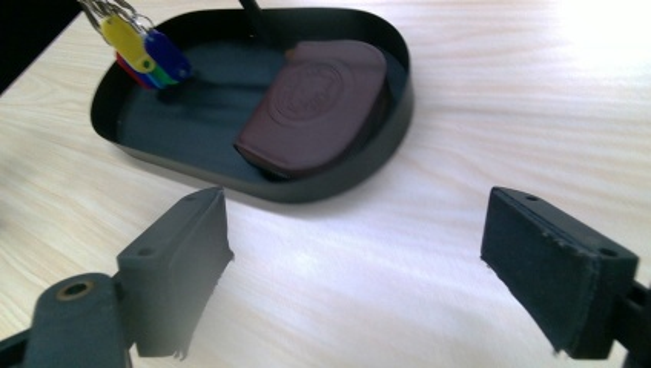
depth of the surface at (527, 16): 23.2 cm
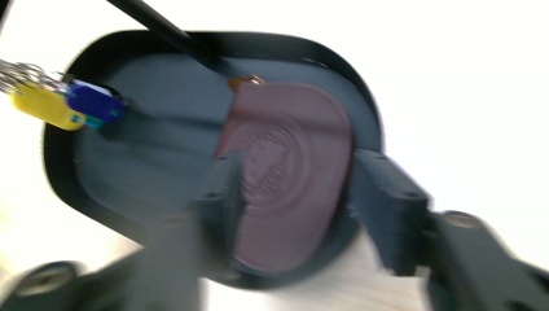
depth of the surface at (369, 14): 18.4 cm
